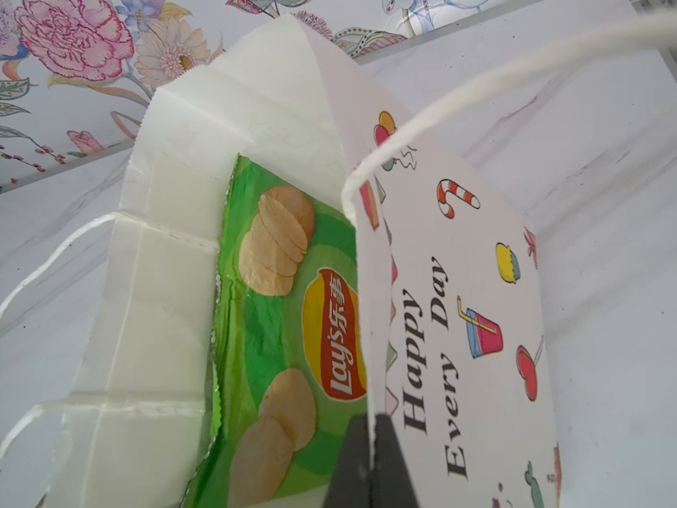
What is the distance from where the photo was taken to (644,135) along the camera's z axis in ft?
1.099

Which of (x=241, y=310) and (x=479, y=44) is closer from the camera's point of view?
(x=241, y=310)

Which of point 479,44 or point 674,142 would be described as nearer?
point 674,142

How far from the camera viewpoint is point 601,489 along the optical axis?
27.6 cm

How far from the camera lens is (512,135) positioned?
0.389 metres

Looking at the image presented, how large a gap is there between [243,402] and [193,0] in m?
0.500

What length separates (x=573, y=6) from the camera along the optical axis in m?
0.409

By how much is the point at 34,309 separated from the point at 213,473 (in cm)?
59.2

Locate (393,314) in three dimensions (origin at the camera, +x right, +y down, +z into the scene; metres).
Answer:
(0.019, 0.018, 0.124)

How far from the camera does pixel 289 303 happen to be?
0.685 ft

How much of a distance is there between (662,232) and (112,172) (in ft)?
2.481

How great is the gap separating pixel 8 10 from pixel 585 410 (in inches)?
30.30

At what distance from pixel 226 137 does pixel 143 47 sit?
45.2 cm

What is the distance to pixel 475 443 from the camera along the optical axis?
150 mm

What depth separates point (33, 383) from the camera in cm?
55.2

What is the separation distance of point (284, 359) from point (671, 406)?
0.984ft

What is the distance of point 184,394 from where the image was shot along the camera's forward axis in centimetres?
18.2

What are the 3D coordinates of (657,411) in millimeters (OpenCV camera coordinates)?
(248, 114, 275)

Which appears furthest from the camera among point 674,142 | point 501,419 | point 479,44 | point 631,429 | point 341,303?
point 479,44

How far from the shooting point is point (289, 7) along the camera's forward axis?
0.490 m

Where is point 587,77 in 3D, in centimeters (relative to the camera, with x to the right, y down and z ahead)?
(27.5, -18.1, 37.5)

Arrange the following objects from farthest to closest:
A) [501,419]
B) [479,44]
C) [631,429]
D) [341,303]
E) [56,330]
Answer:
1. [56,330]
2. [479,44]
3. [631,429]
4. [341,303]
5. [501,419]

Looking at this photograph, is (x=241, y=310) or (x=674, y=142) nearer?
(x=241, y=310)
